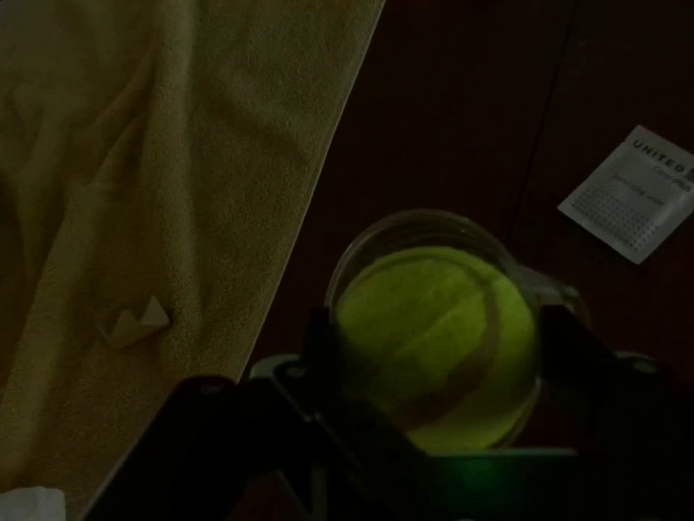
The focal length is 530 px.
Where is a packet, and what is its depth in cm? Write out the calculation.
Pixel: (644, 194)
Edge pixels: (597, 237), (684, 149)
Size in the image = √((684 − 597)² + (237 − 149)²) = 124 px
Real size ≈ 8.0 cm
Distance = focal length × real size ÷ size in the image = 530 × 8.0 ÷ 124 = 34.2 cm
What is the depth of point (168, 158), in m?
0.509
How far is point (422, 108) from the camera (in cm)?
43.6
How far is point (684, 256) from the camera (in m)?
0.327
